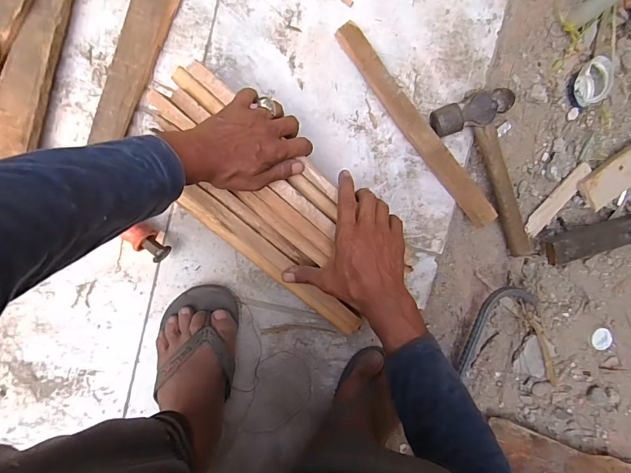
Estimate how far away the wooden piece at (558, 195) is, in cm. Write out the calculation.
Edges: (589, 165), (527, 233)
True size ≈ 15.5 cm
Size in the image = sqrt((589 - 527)^2 + (233 - 165)^2) = 92 px
Focal length ≈ 370 px
Depth = focal length * true size / size in the image = 370 * 15.5 / 92 = 62.3 cm
